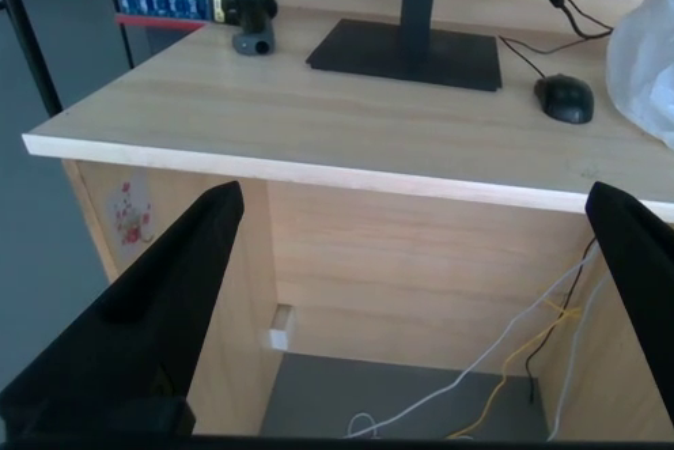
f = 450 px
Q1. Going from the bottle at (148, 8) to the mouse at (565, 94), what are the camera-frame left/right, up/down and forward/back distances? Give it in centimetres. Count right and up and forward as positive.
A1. 85.1, -45.7, -79.3

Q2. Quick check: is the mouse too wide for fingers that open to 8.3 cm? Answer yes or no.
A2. no

